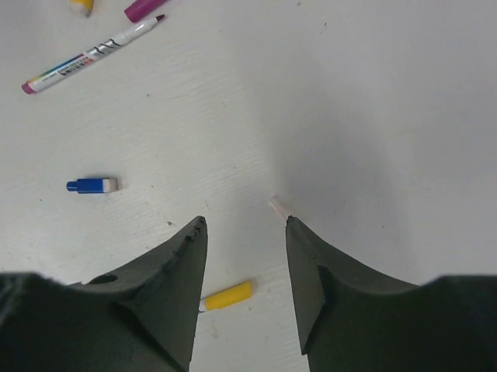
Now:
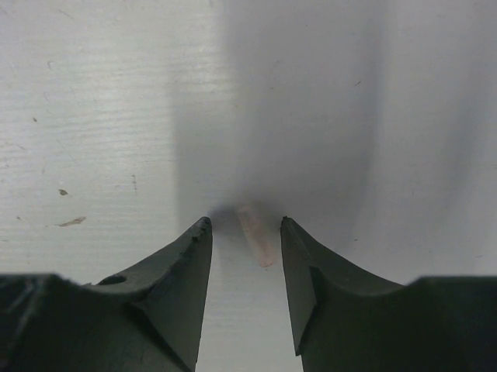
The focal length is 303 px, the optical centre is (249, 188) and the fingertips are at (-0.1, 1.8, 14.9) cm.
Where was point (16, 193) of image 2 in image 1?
[145, 231]
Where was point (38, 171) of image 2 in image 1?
[156, 214]
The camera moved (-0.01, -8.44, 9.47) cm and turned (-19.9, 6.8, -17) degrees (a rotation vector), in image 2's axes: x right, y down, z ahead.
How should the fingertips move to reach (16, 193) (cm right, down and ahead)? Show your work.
In image 1: (145, 231)
Lens distortion: small
Corrected for the turn = (145, 231) rotated by (19.9, -6.8, 17) degrees = (107, 84)
Disparity in y = 84 - 193 = -109 px
Pixels from centre = 84 - 188 = -104 px
Depth = (focal length * move down - pixels from centre * move ahead) / disparity = (303 * (-8.44) - (-104) * 9.47) / (-109) = (-2557.32 - (-984.88)) / (-109) = -1572.44 / (-109) = 14.4 cm
Right of the camera ≈ -11.2 cm
Down from the camera ≈ 0.3 cm
Offset = (right, down, depth) - fingertips = (-11.2, 0.3, 14.4) - (-0.1, 1.8, 14.9) = (-11.1, -1.5, -0.5) cm
Would the fingertips close on that exact spot? no
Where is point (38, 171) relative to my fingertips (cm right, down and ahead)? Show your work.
In image 1: (156, 214)
Lens distortion: small
Corrected for the turn = (156, 214) rotated by (19.9, -6.8, 17) degrees = (122, 69)
Disparity in y = 69 - 171 = -102 px
Pixels from centre = 69 - 188 = -119 px
Depth = (focal length * move down - pixels from centre * move ahead) / disparity = (303 * (-8.44) - (-119) * 9.47) / (-102) = (-2557.32 - (-1126.93)) / (-102) = -1430.39 / (-102) = 14.0 cm
Right of the camera ≈ -9.9 cm
Down from the camera ≈ -0.8 cm
Offset = (right, down, depth) - fingertips = (-9.9, -0.8, 14.0) - (-0.1, 1.8, 14.9) = (-9.8, -2.6, -0.9) cm
Would the fingertips close on that exact spot? no
